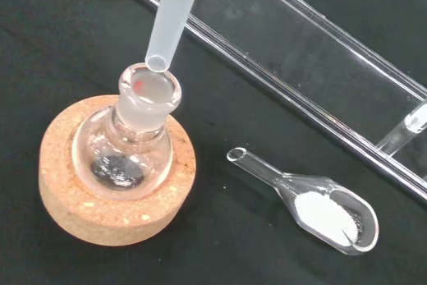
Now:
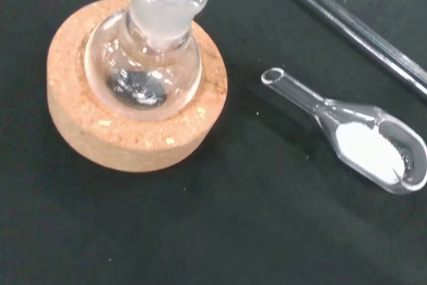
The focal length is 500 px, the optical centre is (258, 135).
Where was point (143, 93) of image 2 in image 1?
[122, 176]
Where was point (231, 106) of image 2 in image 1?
[201, 182]
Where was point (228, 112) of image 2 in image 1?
[198, 189]
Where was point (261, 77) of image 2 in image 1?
[227, 156]
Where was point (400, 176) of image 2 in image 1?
[351, 240]
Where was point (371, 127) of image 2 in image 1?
[325, 196]
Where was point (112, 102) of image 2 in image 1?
[96, 185]
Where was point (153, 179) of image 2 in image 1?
[131, 251]
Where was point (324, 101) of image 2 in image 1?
[282, 174]
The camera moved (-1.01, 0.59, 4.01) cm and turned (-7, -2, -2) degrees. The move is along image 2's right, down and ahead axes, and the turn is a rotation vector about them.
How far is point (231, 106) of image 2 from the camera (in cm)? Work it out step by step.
Same point in image 1: (201, 182)
Lens distortion: small
With the camera's turn undone = (201, 182) rotated by (7, 2, 2) degrees = (218, 119)
Parallax in x = 218 - 231 = -13 px
Pixels from centre = 218 - 258 = -40 px
Depth = (focal length * move right - pixels from centre * move ahead) / parallax = (500 * (-1.01) - (-40) * 4.01) / (-13) = (-505 - (-160.4)) / (-13) = -344.6 / (-13) = 26.5 cm
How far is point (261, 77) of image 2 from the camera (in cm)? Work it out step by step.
Same point in image 1: (227, 156)
Lens distortion: small
With the camera's turn undone = (227, 156) rotated by (7, 2, 2) degrees = (245, 94)
Parallax in y = 94 - 77 = 17 px
Pixels from centre = 94 - 135 = -41 px
Depth = (focal length * move down - pixels from centre * move ahead) / parallax = (500 * 0.59 - (-41) * 4.01) / 17 = (295 - (-164.41)) / 17 = 459.41 / 17 = 27.0 cm
